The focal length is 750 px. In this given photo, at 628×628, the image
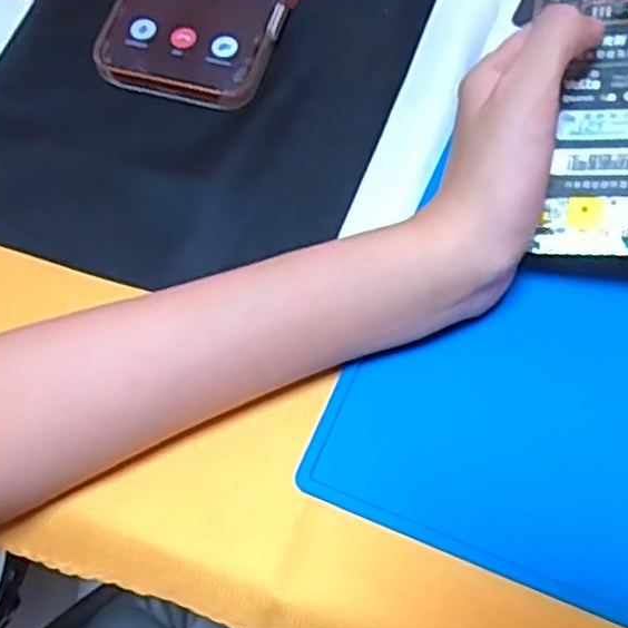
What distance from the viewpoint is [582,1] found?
317 millimetres

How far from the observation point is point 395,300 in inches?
10.94

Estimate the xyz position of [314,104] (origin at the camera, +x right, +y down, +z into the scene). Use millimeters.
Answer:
(0, -99, 377)

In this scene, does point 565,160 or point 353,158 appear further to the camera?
point 353,158

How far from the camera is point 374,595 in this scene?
0.28 metres

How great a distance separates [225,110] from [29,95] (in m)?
0.10

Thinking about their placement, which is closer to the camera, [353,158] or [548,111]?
[548,111]

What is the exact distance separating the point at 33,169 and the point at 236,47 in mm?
113

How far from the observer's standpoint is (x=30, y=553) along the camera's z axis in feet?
0.99

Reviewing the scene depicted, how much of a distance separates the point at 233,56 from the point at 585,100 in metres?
0.17

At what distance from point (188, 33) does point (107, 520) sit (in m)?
0.24

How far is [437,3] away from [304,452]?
0.800ft

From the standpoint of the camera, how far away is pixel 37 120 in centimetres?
38.3

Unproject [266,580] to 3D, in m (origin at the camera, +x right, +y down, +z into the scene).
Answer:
(-0.018, 0.103, 0.282)

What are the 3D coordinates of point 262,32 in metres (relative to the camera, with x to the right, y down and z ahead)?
(-0.025, -0.134, 0.384)

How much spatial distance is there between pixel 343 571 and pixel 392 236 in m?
0.13

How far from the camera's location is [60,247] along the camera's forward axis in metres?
0.35

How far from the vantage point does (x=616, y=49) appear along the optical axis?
31.1cm

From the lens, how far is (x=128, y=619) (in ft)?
1.48

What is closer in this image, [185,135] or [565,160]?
[565,160]

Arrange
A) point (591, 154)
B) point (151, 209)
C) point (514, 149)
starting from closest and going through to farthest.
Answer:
point (514, 149), point (591, 154), point (151, 209)

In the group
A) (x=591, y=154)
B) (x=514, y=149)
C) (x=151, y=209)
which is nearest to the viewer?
(x=514, y=149)

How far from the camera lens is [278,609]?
0.928 ft
